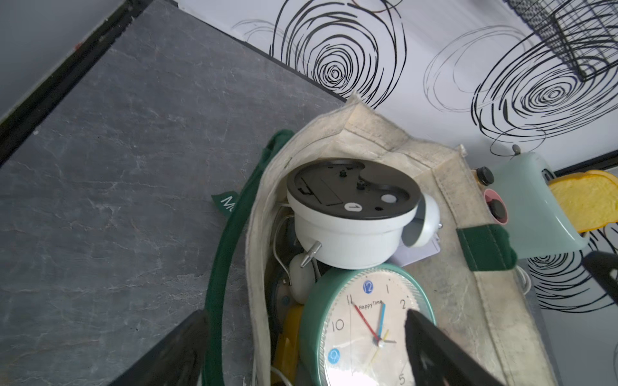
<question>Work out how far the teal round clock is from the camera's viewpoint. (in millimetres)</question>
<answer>177</answer>
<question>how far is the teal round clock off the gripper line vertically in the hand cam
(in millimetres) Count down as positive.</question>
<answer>86</answer>
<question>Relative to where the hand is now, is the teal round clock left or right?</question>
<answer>right</answer>
